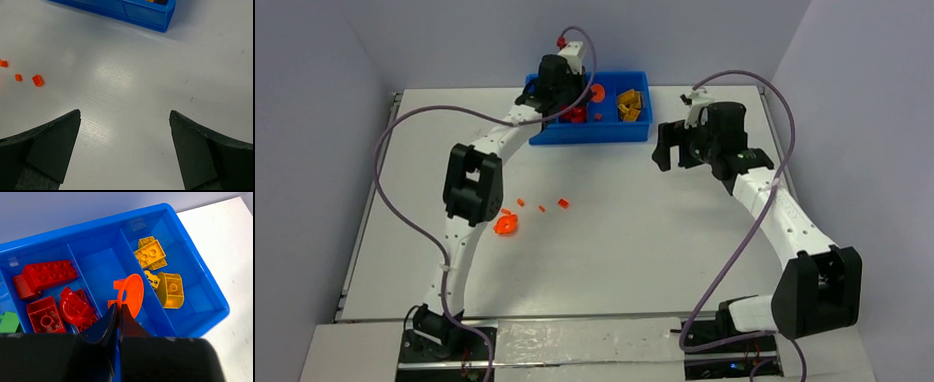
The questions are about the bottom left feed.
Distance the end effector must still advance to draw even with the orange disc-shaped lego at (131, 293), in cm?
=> 2.6 cm
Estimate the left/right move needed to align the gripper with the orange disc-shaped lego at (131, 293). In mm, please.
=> right 12 mm
